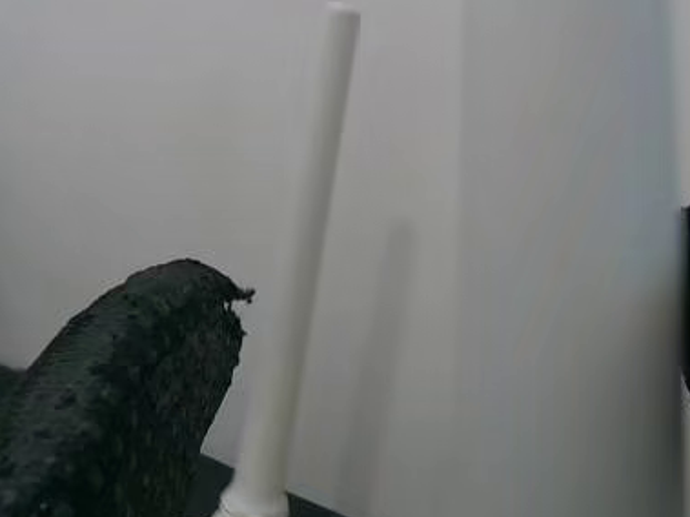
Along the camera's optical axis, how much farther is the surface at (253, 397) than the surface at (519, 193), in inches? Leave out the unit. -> 20.9
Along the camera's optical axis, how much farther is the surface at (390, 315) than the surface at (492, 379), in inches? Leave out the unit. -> 23.6
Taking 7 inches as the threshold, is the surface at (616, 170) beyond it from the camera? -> No.
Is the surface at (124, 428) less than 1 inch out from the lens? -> No.
